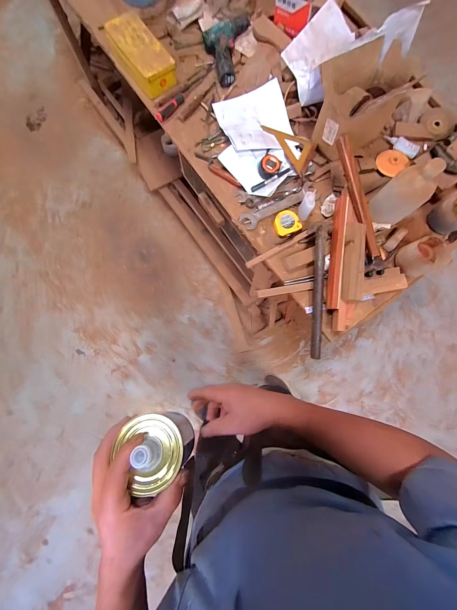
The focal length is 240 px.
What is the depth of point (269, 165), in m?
0.680
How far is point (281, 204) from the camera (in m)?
0.694
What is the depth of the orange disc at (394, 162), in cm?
71.8
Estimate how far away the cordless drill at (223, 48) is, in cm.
75.5
